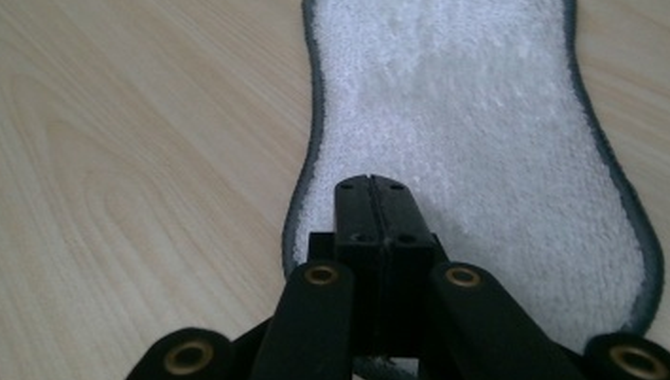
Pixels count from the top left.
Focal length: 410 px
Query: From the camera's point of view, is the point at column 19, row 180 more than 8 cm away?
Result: Yep.
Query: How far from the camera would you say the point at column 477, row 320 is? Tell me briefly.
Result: Looks like 6.0 cm.
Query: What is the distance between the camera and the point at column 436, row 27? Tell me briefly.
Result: 15.8 cm.
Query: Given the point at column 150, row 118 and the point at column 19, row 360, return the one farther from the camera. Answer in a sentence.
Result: The point at column 150, row 118 is further away.
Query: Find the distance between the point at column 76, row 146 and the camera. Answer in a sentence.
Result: I'd estimate 16.9 cm.
